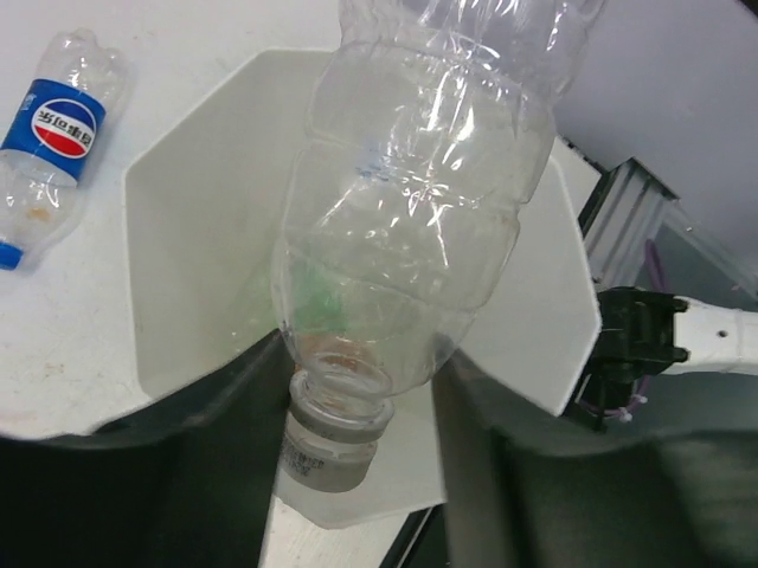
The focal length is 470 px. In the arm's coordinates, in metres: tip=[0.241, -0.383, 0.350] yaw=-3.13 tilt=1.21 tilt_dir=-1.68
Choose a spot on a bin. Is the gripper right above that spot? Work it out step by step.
Bin: at (178, 237)
Going straight down, the gripper lands at: (360, 342)
Offset right in the image ≈ -0.070 m
Offset up in the image ≈ 0.061 m
Image right, in the arm's axes = (cos(yaw), sin(yaw)) = (cos(-3.13), sin(-3.13)) = (-1.000, -0.012)
Image up, in the arm's axes = (-sin(yaw), cos(yaw)) = (0.012, -1.000)
Move = offset right * image right + offset up * image up = -0.070 * (-1.000, -0.012) + 0.061 * (0.012, -1.000) = (0.071, -0.060) m
New position = tip + move = (0.241, -0.383) + (0.071, -0.060) = (0.312, -0.443) m
Distance to move = sqrt(0.071^2 + (-0.060)^2) = 0.093 m
Lined up (within 0.02 m)? 0.093 >= 0.02, so no
